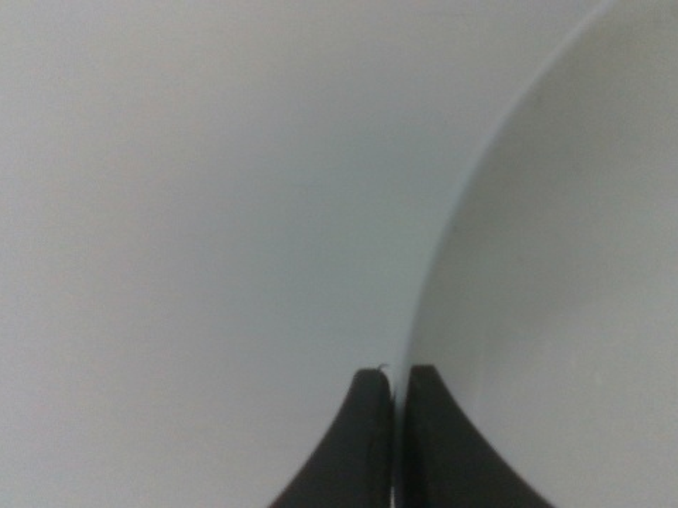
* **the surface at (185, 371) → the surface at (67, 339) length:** 51 mm
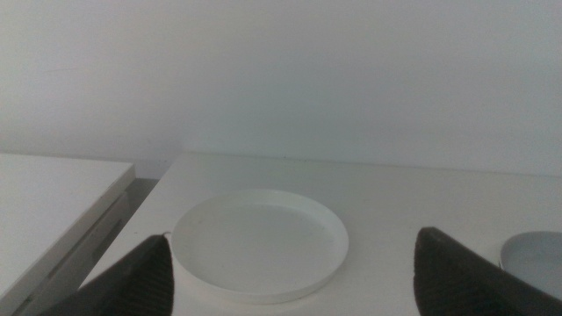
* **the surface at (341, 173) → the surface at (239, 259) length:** 252 mm
